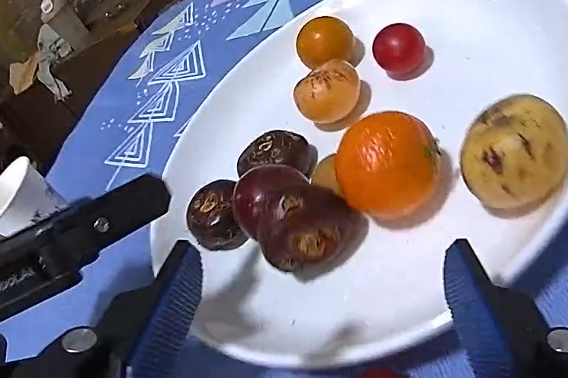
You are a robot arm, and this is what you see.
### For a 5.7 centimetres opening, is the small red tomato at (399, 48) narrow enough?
Yes.

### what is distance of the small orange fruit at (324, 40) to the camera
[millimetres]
295 millimetres.

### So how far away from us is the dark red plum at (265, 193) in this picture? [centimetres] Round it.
21 centimetres.

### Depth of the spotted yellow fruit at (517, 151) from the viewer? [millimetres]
152 millimetres.

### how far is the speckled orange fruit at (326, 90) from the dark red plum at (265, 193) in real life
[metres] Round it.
0.07 metres.

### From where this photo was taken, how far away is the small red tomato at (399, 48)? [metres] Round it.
0.26 metres.

